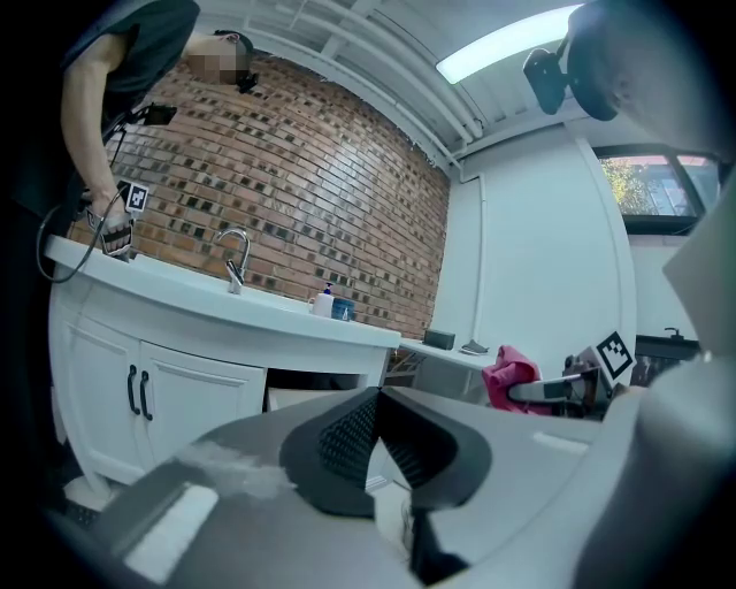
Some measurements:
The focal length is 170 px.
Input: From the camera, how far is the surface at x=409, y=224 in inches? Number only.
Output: 48.3
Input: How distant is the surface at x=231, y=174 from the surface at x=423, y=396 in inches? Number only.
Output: 42.5
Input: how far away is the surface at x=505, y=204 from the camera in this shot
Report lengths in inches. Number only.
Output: 42.4
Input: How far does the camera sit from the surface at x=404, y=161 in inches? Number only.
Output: 46.7
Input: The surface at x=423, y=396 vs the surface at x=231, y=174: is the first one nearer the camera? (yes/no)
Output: Yes
